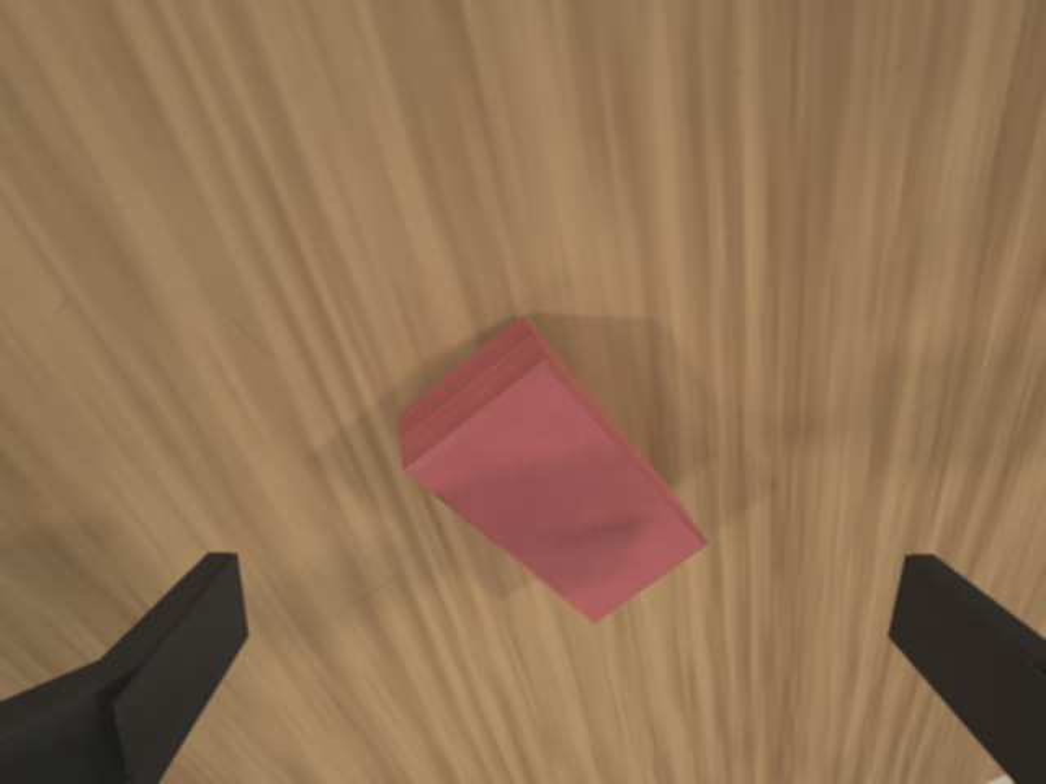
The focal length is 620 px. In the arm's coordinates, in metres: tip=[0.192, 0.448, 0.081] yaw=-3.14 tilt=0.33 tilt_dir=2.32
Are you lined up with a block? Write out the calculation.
Block: at (546, 474)
Where the gripper would land: (535, 500)
Gap right in the picture ≈ 0.002 m
Gap up in the picture ≈ 0.006 m
Picture right, in the arm's axes = (cos(yaw), sin(yaw)) = (cos(-3.14), sin(-3.14)) = (-1.000, -0.002)
Picture up, in the arm's axes = (-sin(yaw), cos(yaw)) = (0.002, -1.000)
Move = gap right * picture right + gap up * picture up = 0.002 * (-1.000, -0.002) + 0.006 * (0.002, -1.000) = (-0.002, -0.006) m
Goal = tip + move = (0.192, 0.448) + (-0.002, -0.006) = (0.190, 0.442) m
Distance to move = sqrt((-0.002)^2 + (-0.006)^2) = 0.006 m
Lined up (within 0.02 m)? 0.006 < 0.02, so yes
